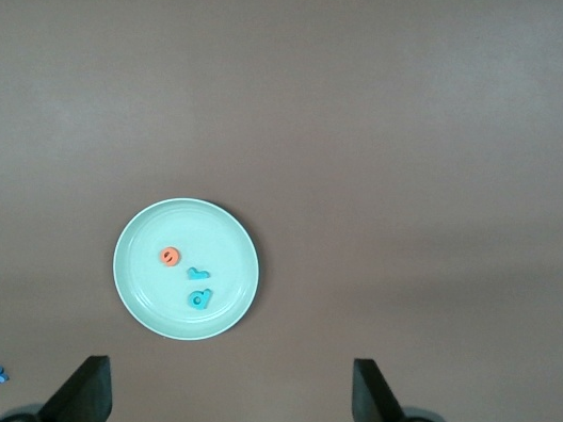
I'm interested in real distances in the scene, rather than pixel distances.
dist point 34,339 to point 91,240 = 18cm
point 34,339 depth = 59cm
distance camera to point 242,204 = 57cm
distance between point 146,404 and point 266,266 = 28cm
